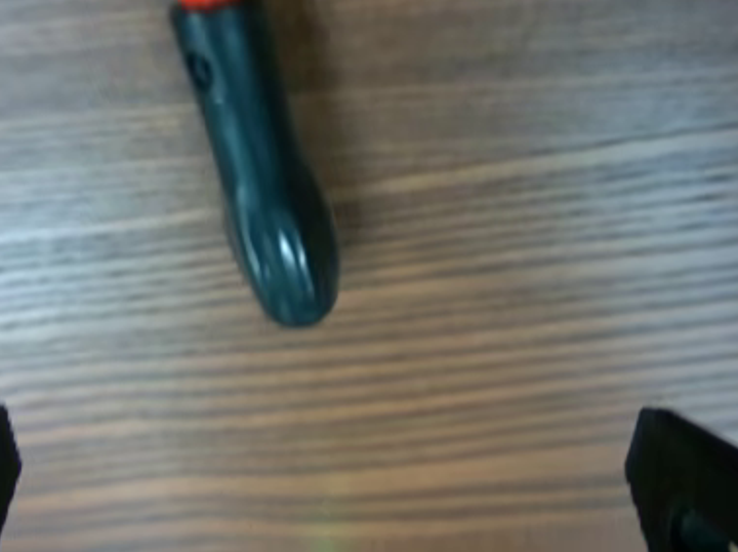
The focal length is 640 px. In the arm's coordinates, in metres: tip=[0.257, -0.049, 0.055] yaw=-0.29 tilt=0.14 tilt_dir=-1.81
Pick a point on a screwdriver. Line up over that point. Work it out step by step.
Screwdriver: pixel (280, 221)
Where the gripper would land: (323, 256)
Offset right in the image ≈ -0.008 m
Offset up in the image ≈ 0.009 m
Image right, in the arm's axes = (cos(yaw), sin(yaw)) = (cos(-0.29), sin(-0.29)) = (0.958, -0.286)
Image up, in the arm's axes = (-sin(yaw), cos(yaw)) = (0.286, 0.958)
Move = offset right × image right + offset up × image up = -0.008 × (0.958, -0.286) + 0.009 × (0.286, 0.958) = (-0.005, 0.011) m
Target = tip + move = (0.257, -0.049) + (-0.005, 0.011) = (0.252, -0.038) m
Length of the move = √((-0.005)² + 0.011²) = 0.012 m
Lined up before the move (within 0.02 m)? 0.012 < 0.02, so yes
